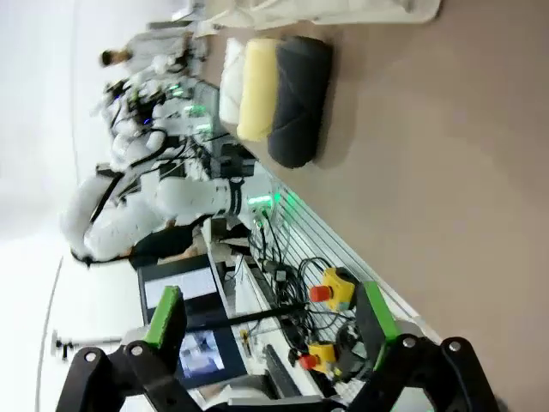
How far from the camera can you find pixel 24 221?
11.584 feet

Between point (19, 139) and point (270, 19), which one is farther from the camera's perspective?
point (19, 139)

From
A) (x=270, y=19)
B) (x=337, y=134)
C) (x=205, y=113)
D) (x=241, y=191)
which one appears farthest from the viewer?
(x=205, y=113)

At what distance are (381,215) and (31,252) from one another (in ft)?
15.027

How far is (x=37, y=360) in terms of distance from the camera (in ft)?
6.926

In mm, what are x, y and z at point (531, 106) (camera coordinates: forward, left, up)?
(182, -211, 86)

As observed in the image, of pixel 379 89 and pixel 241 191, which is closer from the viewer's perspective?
pixel 379 89

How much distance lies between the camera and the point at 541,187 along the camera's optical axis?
18.5cm

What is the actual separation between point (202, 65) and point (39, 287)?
122.41 inches

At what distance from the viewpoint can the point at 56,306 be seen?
2.743 metres

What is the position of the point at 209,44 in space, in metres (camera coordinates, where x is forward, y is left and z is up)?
(2.228, 0.529, 1.353)

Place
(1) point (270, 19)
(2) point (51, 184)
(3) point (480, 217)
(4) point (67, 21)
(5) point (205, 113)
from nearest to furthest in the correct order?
(3) point (480, 217), (1) point (270, 19), (5) point (205, 113), (4) point (67, 21), (2) point (51, 184)

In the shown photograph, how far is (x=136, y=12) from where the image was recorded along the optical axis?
11.225 feet

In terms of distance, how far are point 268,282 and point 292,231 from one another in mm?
376

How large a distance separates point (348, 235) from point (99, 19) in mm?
4569

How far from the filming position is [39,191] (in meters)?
3.558

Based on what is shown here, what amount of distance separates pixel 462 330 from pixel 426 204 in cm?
14.1

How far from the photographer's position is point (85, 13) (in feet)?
9.970

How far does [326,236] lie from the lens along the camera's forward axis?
78.0 centimetres

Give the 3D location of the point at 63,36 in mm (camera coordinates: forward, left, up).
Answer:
(3007, 2862, 2364)

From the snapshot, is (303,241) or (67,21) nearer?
(303,241)

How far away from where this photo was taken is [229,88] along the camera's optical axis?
719mm

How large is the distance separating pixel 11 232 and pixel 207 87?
12.545 feet
